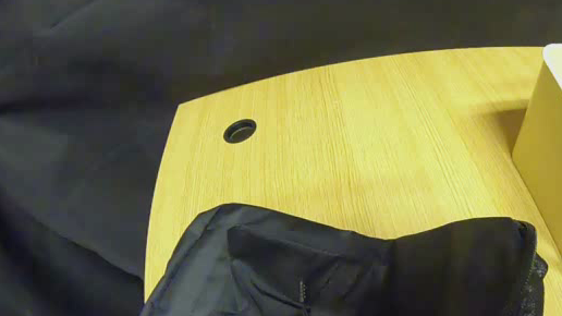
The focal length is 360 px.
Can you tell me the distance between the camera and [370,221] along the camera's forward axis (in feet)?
1.333

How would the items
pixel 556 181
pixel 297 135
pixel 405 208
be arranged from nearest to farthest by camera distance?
pixel 556 181
pixel 405 208
pixel 297 135

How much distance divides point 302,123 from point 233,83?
0.641 ft

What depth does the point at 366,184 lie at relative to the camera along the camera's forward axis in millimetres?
447

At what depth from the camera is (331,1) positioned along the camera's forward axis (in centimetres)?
51.6

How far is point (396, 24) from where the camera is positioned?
21.98 inches

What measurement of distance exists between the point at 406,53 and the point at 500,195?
1.277 feet

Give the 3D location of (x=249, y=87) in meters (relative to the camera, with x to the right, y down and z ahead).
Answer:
(-0.070, -0.156, 0.685)

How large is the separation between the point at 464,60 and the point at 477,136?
0.235 metres

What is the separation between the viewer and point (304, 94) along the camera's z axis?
0.623m

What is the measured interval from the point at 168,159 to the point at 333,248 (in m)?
0.399

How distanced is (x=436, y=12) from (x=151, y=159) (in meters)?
0.656

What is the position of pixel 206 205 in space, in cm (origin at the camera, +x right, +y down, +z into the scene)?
(-11.4, 7.2, 51.5)

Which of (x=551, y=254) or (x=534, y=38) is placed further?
(x=534, y=38)

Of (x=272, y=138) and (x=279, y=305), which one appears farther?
(x=272, y=138)

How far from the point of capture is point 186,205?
1.740ft

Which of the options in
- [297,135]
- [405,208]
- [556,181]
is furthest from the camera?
[297,135]

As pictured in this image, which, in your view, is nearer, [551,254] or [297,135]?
[551,254]

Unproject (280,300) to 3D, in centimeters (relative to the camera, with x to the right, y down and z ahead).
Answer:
(-0.8, 15.0, 31.2)

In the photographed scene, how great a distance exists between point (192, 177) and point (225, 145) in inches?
3.17

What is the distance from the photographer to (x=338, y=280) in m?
0.319

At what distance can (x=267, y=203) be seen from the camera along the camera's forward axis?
1.568 feet

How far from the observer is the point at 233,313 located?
312 mm
